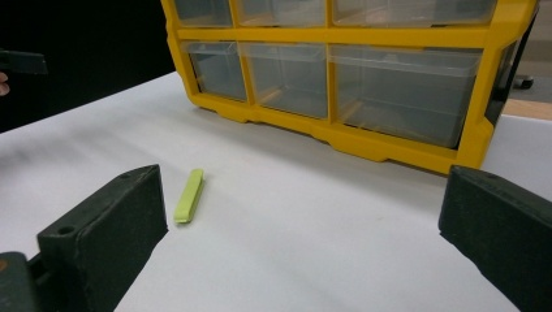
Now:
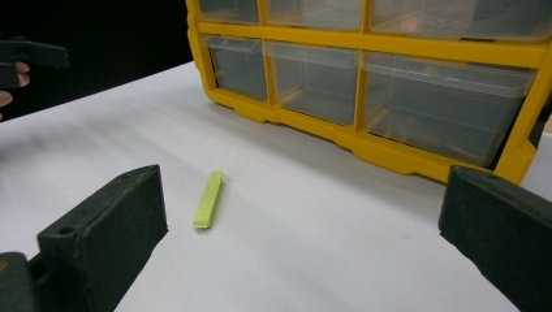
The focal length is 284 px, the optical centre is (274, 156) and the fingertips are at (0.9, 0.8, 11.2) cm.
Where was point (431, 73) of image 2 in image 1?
[391, 60]
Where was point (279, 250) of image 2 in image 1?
[256, 238]
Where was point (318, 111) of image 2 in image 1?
[295, 107]
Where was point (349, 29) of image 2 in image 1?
[317, 25]
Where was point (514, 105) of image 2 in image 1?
[468, 86]
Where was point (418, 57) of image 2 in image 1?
[378, 46]
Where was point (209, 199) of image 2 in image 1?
[189, 195]
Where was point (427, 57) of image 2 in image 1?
[387, 46]
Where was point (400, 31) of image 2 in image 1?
[361, 23]
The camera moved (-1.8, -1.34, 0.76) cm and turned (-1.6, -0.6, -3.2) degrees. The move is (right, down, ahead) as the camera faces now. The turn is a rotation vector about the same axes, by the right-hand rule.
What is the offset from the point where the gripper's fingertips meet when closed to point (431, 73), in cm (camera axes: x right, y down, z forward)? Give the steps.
Match in image 1: (391, 60)
Lens distortion: small
Without the rotation = (391, 60) rotated by (1.6, 0.6, 3.2) degrees = (401, 58)
Shift in x = 401 - 431 = -30 px
Pixels from centre = 401 - 274 = 127 px
Depth = (focal length * move right - pixels from centre * move ahead) / shift = (284 * (-1.8) - 127 * 0.76) / (-30) = (-511.2 - 96.52) / (-30) = -607.72 / (-30) = 20.3 cm
Right of the camera = (x - centre x) * depth / focal length = (431 - 274) * 20.3 / 284 = 11.2 cm
Down from the camera = (y - centre y) * depth / focal length = (73 - 156) * 20.3 / 284 = -5.9 cm
From the fingertips = (right, down, depth) - fingertips = (11.2, -5.9, 20.3) - (0.9, 0.8, 11.2) = (10.3, -6.7, 9.1) cm
Between the fingers? no
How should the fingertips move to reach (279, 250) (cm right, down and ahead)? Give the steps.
Match in image 1: (256, 238)
Lens distortion: small
Without the rotation = (256, 238) rotated by (1.6, 0.6, 3.2) degrees = (255, 228)
Shift in x = 255 - 279 = -24 px
Pixels from centre = 255 - 274 = -19 px
Depth = (focal length * move right - pixels from centre * move ahead) / shift = (284 * (-1.8) - (-19) * 0.76) / (-24) = (-511.2 - (-14.44)) / (-24) = -496.76 / (-24) = 20.7 cm
Right of the camera = (x - centre x) * depth / focal length = (279 - 274) * 20.7 / 284 = 0.4 cm
Down from the camera = (y - centre y) * depth / focal length = (250 - 156) * 20.7 / 284 = 6.9 cm
From the fingertips = (right, down, depth) - fingertips = (0.4, 6.9, 20.7) - (0.9, 0.8, 11.2) = (-0.5, 6.1, 9.5) cm
Between the fingers? no
